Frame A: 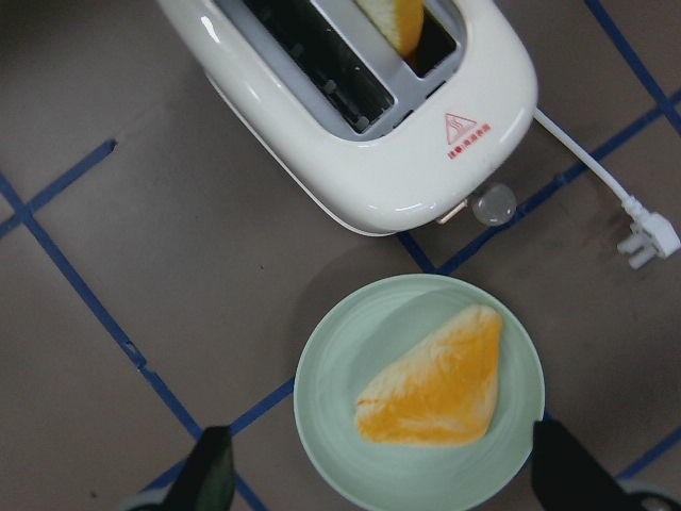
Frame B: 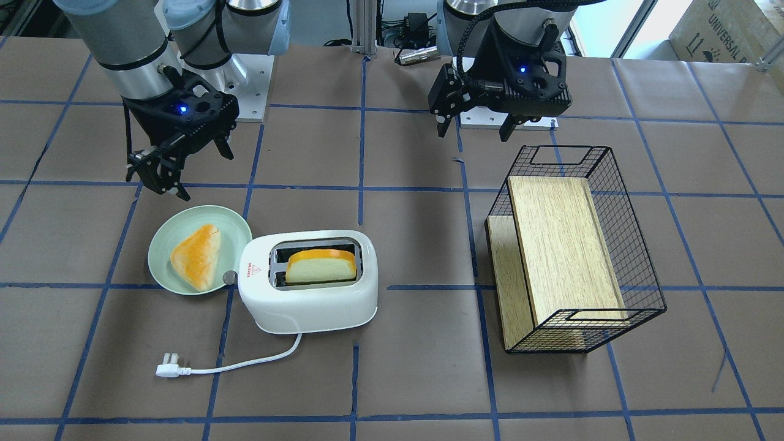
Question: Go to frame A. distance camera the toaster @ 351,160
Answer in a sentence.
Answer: I'd estimate 246 mm.

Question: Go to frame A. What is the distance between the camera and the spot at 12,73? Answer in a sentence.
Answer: It's roughly 398 mm from the lens.

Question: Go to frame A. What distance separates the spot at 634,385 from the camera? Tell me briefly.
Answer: Close to 416 mm.

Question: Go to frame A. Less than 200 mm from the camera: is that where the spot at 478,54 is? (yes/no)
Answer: No

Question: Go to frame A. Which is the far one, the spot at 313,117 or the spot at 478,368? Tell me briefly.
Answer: Probably the spot at 478,368.

